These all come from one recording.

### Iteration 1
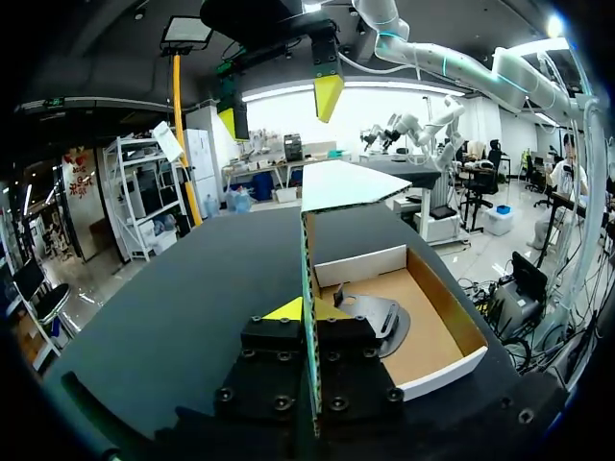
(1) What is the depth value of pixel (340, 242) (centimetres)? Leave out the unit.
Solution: 41.3
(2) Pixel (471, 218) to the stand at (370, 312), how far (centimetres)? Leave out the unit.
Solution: 267.2
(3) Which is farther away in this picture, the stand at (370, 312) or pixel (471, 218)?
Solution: pixel (471, 218)
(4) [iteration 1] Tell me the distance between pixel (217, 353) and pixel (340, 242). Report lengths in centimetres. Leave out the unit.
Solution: 30.8

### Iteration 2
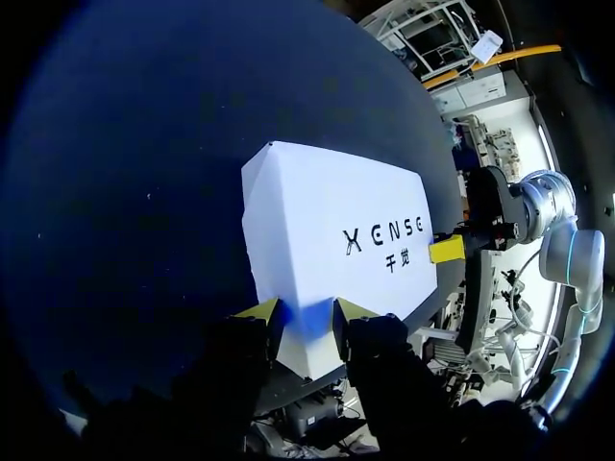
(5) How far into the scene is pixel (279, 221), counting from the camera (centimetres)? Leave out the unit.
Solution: 9.7
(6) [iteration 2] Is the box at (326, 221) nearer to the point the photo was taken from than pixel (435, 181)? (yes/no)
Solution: Yes.
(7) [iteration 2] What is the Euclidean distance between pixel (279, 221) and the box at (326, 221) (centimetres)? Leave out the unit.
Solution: 2.6
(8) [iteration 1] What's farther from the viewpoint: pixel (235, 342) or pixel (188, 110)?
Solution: pixel (188, 110)
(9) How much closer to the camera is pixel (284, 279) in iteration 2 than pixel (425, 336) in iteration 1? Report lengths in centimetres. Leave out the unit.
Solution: 5.8
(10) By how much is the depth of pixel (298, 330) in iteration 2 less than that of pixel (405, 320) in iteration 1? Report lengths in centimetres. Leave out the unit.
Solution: 8.3
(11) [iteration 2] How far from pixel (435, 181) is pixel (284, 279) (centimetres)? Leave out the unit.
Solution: 39.6
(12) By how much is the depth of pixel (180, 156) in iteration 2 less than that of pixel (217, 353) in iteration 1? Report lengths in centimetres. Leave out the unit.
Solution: 7.5
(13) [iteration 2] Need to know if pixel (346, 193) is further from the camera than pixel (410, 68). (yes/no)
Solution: No.
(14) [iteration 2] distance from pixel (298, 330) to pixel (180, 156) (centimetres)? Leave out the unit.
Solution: 12.7
